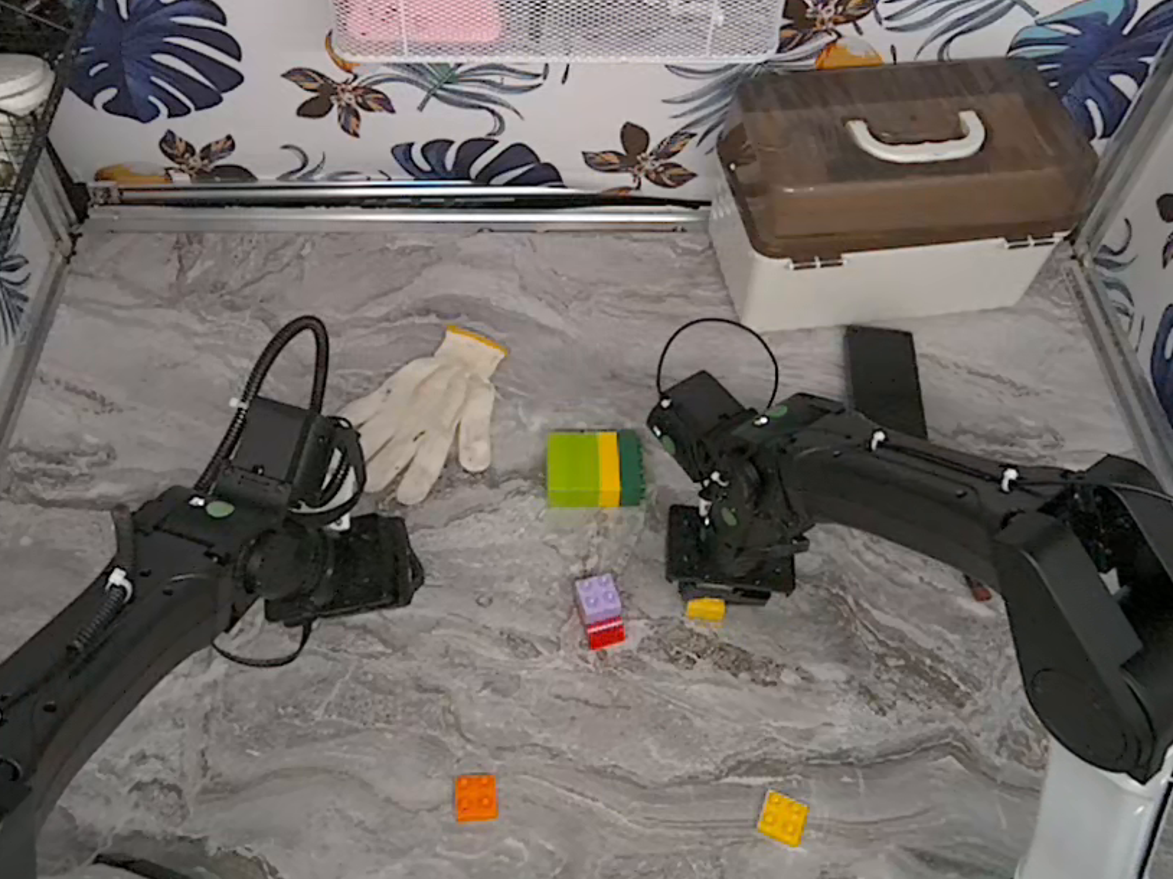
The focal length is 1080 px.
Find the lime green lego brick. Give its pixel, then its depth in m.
(571, 458), 0.996 m
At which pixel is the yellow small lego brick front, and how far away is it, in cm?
(783, 817), 82.9 cm
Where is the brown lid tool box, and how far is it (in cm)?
(902, 186), 99.7 cm
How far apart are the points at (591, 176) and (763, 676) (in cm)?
61.6
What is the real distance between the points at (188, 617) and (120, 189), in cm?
88.7
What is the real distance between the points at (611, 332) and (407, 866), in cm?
55.9
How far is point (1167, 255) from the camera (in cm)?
113.3
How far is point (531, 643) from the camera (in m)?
0.927
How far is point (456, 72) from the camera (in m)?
1.158
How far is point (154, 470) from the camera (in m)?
1.033
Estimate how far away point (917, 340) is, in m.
1.123
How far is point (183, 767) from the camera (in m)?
0.858
